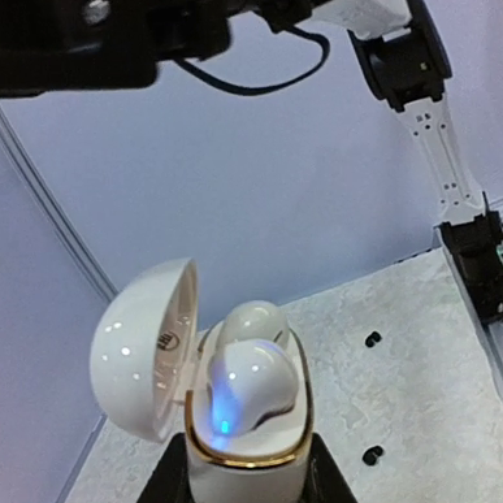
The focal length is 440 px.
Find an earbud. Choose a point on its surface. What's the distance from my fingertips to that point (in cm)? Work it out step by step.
Where the fingertips would meet: pixel (246, 453), depth ≈ 9.3 cm
Earbud: pixel (252, 374), depth ≈ 6.7 cm
Forward = object depth − fingertip depth = 6.7 − 9.3 = -2.6 cm
Right of the fingertips ≈ 0.1 cm
Down from the fingertips ≈ -2.9 cm
Total distance = √(forward² + right² + down²) = √((-2.6)² + 0.1² + (-2.9)²) = 3.9 cm
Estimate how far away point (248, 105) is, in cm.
78.4
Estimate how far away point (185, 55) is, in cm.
12.2
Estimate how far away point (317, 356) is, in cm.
68.5
